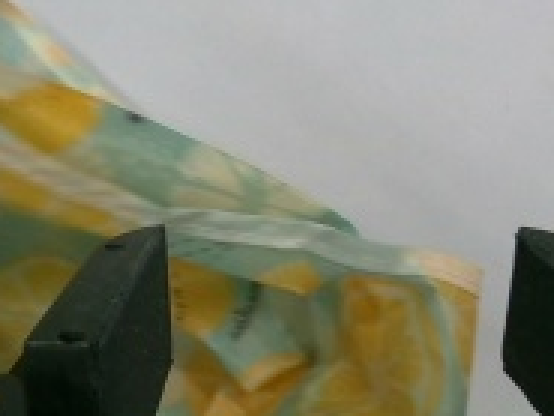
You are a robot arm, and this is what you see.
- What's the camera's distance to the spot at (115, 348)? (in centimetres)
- I'd estimate 7.4 centimetres.
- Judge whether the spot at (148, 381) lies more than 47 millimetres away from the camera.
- Yes
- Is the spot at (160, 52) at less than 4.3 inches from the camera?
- No
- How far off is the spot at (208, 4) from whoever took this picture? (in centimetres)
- The depth is 28.7 centimetres.
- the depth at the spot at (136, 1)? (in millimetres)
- 280 millimetres or so.
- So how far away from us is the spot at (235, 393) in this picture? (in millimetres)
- About 184 millimetres.
